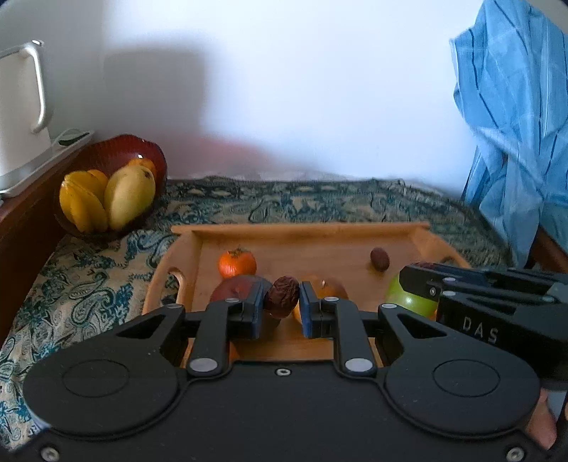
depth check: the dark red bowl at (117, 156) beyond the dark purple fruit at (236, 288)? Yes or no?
Yes.

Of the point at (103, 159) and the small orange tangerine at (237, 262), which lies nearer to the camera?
The small orange tangerine at (237, 262).

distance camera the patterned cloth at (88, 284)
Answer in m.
0.268 meters.

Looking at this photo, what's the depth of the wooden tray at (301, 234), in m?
0.351 meters.

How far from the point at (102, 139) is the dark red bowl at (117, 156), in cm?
19.1 centimeters.

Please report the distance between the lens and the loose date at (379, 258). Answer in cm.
30.8 centimeters.

